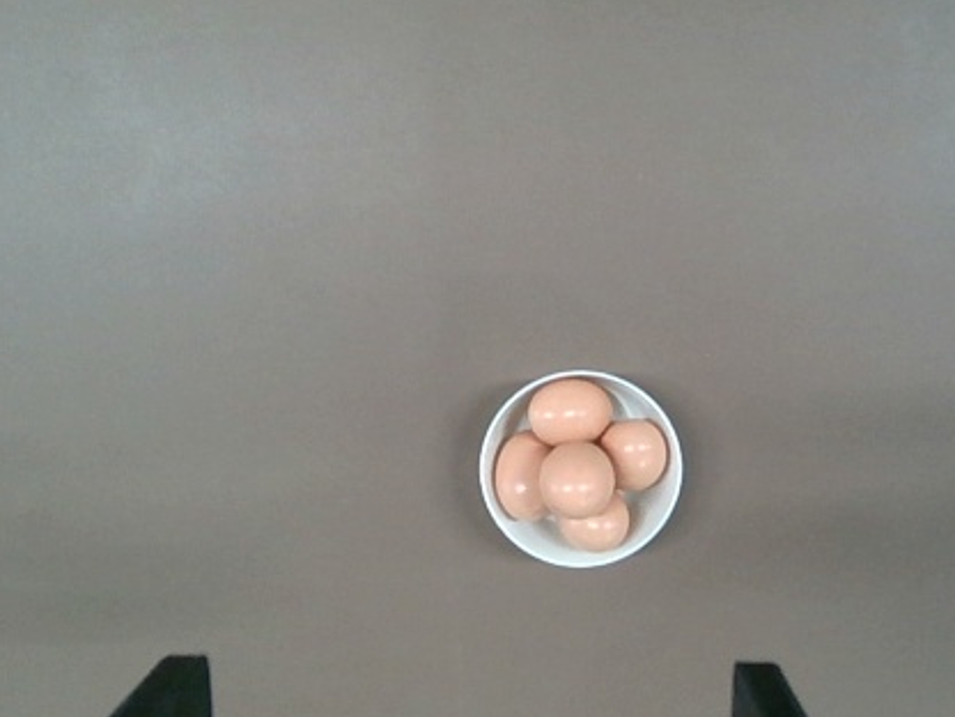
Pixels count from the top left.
### Relative to the white bowl @ (653,504), is the camera's pointing error a rightward one?
no

### Suppose you stand behind the camera facing the same way. Which shoulder, left or right, is the white bowl @ (653,504) farther from?
left

